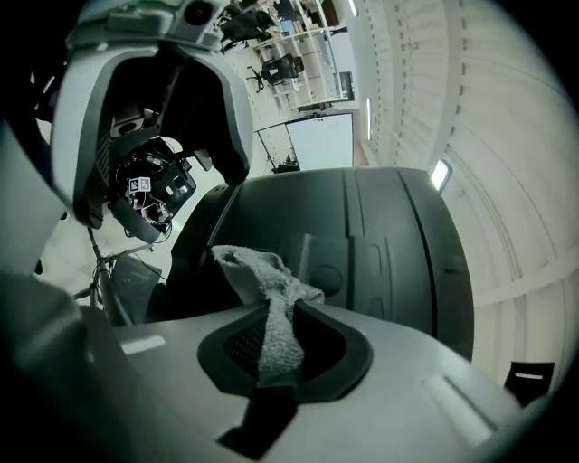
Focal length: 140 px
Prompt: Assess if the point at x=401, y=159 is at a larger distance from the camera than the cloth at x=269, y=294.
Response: Yes.

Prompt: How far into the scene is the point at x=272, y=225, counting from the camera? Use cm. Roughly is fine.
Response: 30 cm.

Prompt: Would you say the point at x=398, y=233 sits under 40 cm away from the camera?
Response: Yes.

